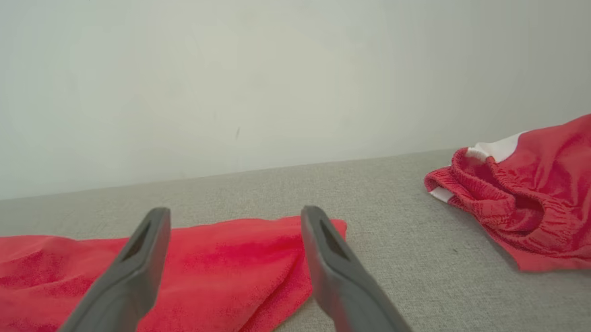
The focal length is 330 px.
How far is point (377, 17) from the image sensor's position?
0.480m

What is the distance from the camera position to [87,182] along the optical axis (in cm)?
56.7

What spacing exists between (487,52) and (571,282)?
378 millimetres

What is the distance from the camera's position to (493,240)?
26.1cm

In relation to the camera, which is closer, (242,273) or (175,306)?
(175,306)

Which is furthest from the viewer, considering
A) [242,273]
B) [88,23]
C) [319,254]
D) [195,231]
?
[88,23]

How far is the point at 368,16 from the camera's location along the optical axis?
479mm

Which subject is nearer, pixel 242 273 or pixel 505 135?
pixel 242 273

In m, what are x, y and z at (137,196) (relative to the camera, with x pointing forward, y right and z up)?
(0.359, -0.182, -0.036)

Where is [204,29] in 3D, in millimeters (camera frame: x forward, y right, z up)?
(472, -131, 197)

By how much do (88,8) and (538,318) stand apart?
0.597 meters

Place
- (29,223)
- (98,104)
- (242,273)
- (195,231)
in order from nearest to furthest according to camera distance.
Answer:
(242,273) < (195,231) < (29,223) < (98,104)

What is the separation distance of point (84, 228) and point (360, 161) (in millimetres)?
311

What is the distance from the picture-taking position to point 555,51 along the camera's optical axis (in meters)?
0.509

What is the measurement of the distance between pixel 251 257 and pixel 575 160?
247mm

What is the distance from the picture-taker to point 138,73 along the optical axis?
490mm

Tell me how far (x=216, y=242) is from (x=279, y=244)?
45 millimetres

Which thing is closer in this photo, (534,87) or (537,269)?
(537,269)

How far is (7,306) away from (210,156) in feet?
1.402

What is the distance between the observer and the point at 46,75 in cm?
48.2

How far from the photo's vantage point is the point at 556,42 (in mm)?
504

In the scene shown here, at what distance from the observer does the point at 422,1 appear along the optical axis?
0.475 m

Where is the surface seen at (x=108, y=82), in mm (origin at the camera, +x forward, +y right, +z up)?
(494, -296, 134)
